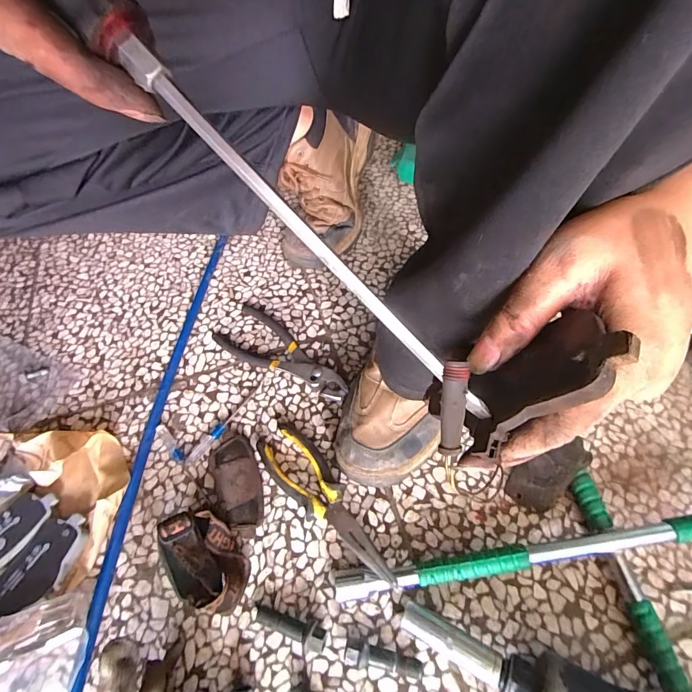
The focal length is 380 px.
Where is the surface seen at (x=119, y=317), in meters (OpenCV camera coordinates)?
(-0.319, -0.041, 0.533)

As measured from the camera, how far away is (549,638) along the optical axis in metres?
0.320

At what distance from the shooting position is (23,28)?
0.109m

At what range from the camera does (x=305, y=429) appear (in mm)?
431

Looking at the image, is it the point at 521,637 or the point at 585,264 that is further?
the point at 521,637

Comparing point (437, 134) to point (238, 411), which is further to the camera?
point (238, 411)

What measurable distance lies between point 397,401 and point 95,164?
35.7 cm

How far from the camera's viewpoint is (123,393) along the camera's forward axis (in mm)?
469

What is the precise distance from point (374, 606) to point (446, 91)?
1.272 feet

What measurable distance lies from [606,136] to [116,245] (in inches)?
26.77

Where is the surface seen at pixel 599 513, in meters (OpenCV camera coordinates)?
(0.234, 0.154, 0.349)

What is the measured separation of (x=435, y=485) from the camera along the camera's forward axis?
1.287 ft

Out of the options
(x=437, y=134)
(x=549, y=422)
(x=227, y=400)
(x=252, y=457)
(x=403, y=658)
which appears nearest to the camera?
(x=549, y=422)

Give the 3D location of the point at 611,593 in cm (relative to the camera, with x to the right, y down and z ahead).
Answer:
(23.4, 21.9, 33.4)

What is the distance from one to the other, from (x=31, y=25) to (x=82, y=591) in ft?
1.428

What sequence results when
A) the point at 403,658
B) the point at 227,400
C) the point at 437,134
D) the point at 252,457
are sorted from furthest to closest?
1. the point at 227,400
2. the point at 252,457
3. the point at 403,658
4. the point at 437,134

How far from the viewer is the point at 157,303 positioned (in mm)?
543

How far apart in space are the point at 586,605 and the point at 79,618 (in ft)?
1.483

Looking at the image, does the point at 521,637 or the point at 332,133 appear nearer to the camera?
the point at 521,637

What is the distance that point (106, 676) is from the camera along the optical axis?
24.5 centimetres

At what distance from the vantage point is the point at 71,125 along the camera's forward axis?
0.311 m

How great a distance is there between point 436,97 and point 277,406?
0.352m

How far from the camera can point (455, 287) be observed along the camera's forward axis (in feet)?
0.637
